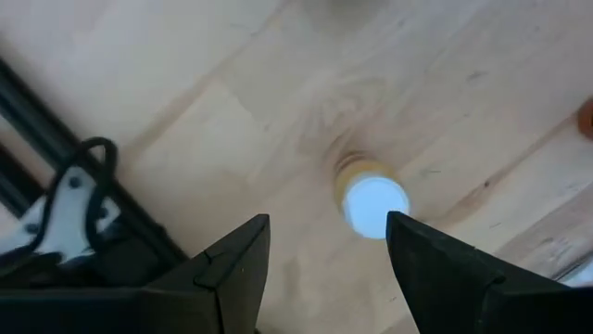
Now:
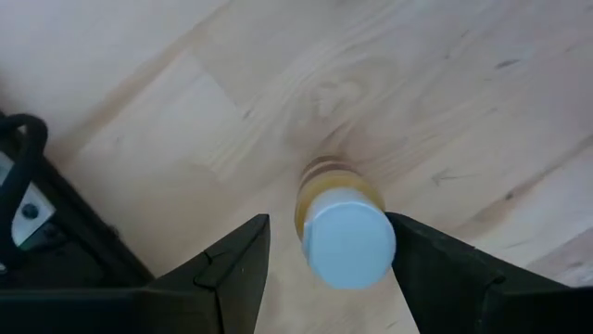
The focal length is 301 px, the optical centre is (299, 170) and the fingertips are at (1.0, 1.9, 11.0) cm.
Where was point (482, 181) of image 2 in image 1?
[462, 172]
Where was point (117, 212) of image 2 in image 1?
[165, 212]
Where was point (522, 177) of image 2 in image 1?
[494, 168]
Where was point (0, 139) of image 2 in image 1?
[80, 158]
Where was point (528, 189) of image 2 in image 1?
[502, 178]
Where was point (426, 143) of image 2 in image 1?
[414, 143]
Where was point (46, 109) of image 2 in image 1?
[109, 132]
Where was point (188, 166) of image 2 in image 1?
[223, 173]
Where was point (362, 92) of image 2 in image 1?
[358, 105]
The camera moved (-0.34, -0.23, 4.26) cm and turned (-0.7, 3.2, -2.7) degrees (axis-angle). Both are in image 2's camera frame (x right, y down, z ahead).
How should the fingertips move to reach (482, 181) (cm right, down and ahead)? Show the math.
Same point in image 1: (462, 172)
Lens distortion: small
With the camera's turn undone = (462, 172) rotated by (0.7, -3.2, 2.7) degrees = (441, 175)
Disparity in x = 441 - 482 = -41 px
Pixels from centre = 441 - 299 = 142 px
Depth = (focal length * move right - pixels from centre * move ahead) / disparity = (301 * (-0.34) - 142 * 4.26) / (-41) = (-102.34 - 604.92) / (-41) = -707.26 / (-41) = 17.3 cm
Right of the camera = (x - centre x) * depth / focal length = (482 - 299) * 17.3 / 301 = 10.5 cm
Down from the camera = (y - centre y) * depth / focal length = (181 - 170) * 17.3 / 301 = 0.6 cm
Offset = (right, down, depth) - fingertips = (10.5, 0.6, 17.3) - (1.0, 1.9, 11.0) = (9.5, -1.3, 6.3) cm
Between the fingers? no
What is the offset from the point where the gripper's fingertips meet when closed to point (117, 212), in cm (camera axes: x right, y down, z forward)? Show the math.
Same point in image 1: (165, 212)
Lens distortion: small
With the camera's turn undone = (165, 212) rotated by (0.7, -3.2, 2.7) degrees = (143, 202)
Disparity in x = 143 - 117 = 26 px
Pixels from centre = 143 - 299 = -156 px
Depth = (focal length * move right - pixels from centre * move ahead) / disparity = (301 * (-0.34) - (-156) * 4.26) / 26 = (-102.34 - (-664.56)) / 26 = 562.22 / 26 = 21.6 cm
Right of the camera = (x - centre x) * depth / focal length = (117 - 299) * 21.6 / 301 = -13.1 cm
Down from the camera = (y - centre y) * depth / focal length = (212 - 170) * 21.6 / 301 = 3.0 cm
Offset = (right, down, depth) - fingertips = (-13.1, 3.0, 21.6) - (1.0, 1.9, 11.0) = (-14.1, 1.1, 10.6) cm
Between the fingers? no
